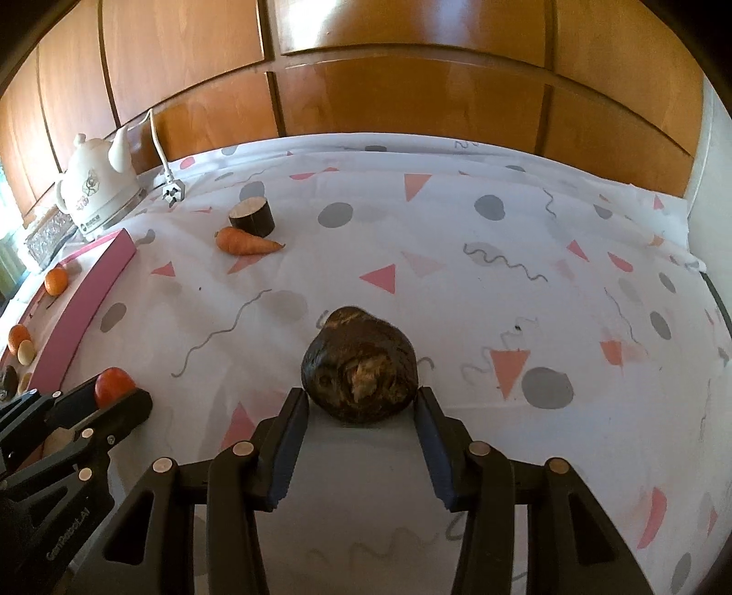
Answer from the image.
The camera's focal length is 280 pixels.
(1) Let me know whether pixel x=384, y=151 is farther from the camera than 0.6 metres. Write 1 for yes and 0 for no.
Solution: 0
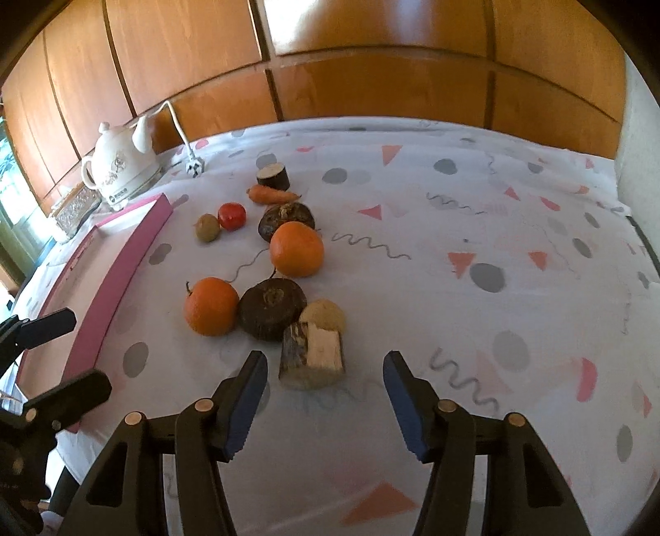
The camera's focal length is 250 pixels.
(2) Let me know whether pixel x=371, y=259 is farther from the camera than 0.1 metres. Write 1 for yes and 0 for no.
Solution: 1
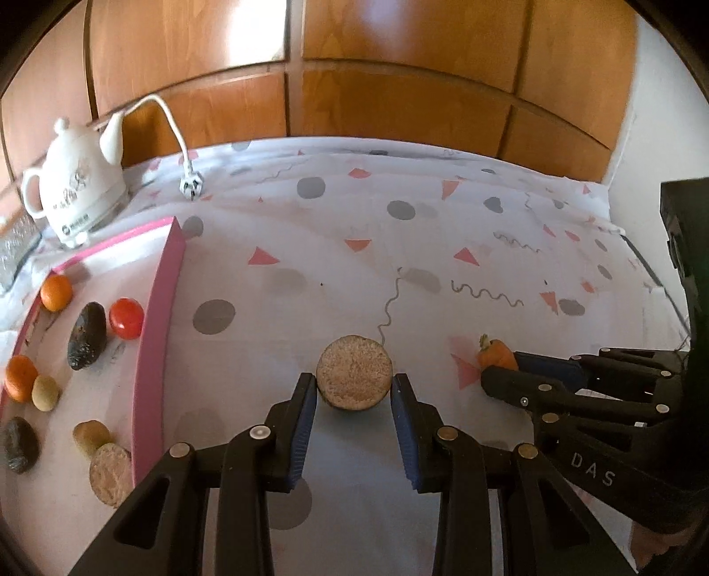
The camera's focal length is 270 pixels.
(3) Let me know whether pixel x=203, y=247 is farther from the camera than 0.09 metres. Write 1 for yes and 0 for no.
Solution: 1
